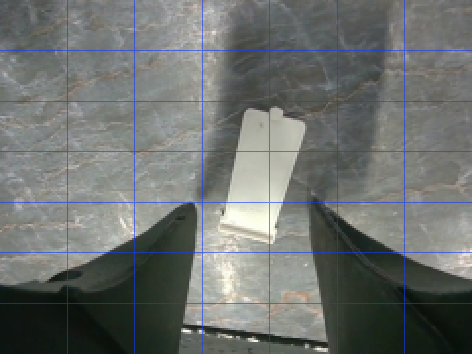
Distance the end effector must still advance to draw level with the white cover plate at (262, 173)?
1.0 cm.
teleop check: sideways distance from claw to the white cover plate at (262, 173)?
Right by 0.5 cm.
